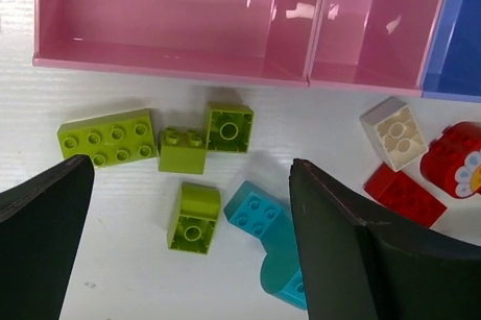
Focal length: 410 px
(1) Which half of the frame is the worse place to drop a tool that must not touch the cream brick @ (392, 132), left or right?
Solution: Right
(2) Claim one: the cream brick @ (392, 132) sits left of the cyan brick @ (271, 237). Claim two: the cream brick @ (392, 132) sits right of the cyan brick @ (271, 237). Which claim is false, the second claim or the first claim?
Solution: The first claim
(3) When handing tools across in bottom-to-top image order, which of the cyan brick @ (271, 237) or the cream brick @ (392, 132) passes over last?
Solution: The cream brick
